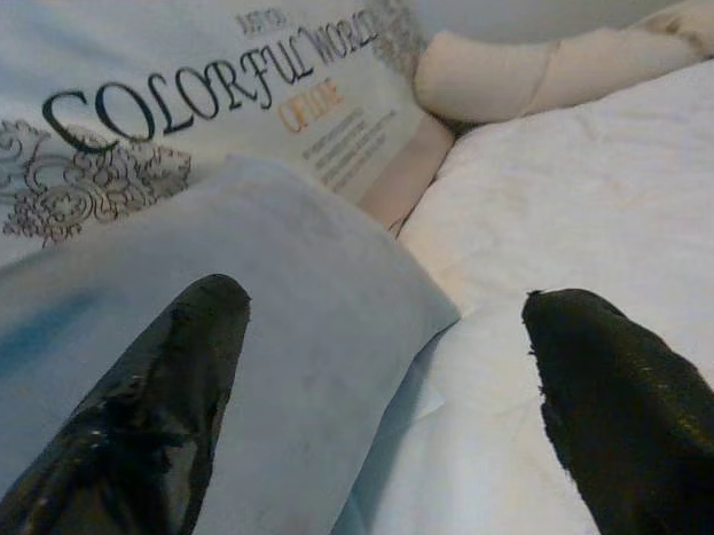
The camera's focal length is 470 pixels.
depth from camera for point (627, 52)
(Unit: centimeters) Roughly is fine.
I'd estimate 88 cm.
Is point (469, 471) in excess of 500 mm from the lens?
no
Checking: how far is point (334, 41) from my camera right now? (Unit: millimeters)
I'd say 762 mm.
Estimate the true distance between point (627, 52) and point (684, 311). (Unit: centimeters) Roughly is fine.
My estimate is 75 cm.
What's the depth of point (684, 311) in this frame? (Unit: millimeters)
Looks like 339 mm.
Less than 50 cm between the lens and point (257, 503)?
yes
